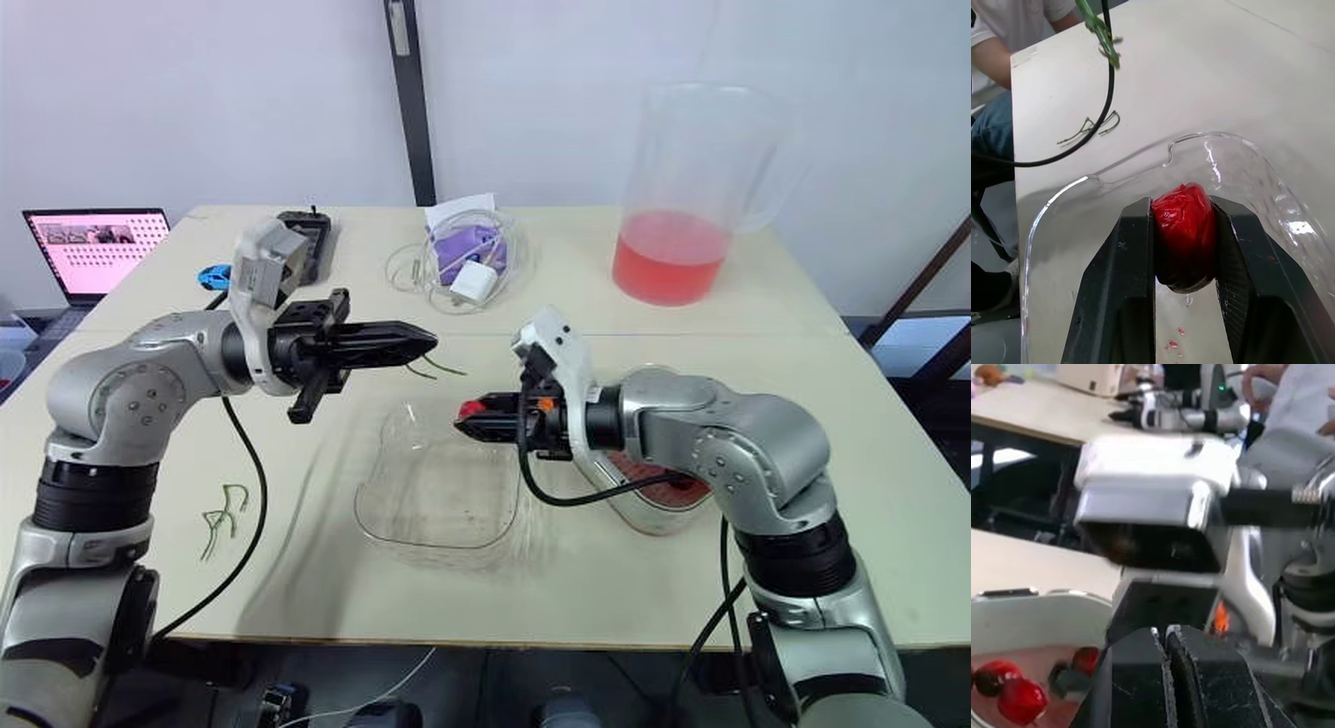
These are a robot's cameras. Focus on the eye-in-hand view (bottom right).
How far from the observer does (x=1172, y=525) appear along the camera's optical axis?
15.8cm

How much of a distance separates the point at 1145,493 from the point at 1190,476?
0.045 ft

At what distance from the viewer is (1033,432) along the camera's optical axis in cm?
117.5

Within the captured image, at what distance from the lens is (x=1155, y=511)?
15.9 centimetres

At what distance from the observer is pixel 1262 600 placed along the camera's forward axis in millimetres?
214

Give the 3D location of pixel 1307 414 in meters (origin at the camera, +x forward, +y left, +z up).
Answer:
(0.986, -0.260, 0.221)

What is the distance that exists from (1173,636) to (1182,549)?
3.40 inches

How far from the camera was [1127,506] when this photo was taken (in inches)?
6.32

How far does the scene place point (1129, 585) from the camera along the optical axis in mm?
193

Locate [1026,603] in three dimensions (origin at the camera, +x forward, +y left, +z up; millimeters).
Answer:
(408, 95, -43)

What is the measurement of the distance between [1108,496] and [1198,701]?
0.338ft

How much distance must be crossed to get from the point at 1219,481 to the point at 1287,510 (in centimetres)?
2.5

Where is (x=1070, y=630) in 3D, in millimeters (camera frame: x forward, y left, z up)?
(435, 66, -67)

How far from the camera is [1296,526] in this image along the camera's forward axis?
180 millimetres

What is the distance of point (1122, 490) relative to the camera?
0.163 meters

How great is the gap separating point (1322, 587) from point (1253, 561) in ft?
0.395

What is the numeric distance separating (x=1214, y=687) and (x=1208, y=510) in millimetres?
97

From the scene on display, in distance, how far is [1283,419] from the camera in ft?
3.303
